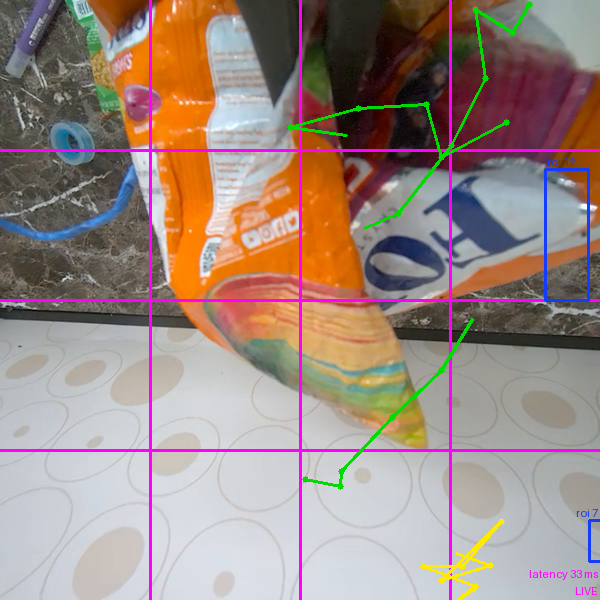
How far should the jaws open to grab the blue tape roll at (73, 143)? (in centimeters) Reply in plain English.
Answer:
I'd put it at 5.4 cm.
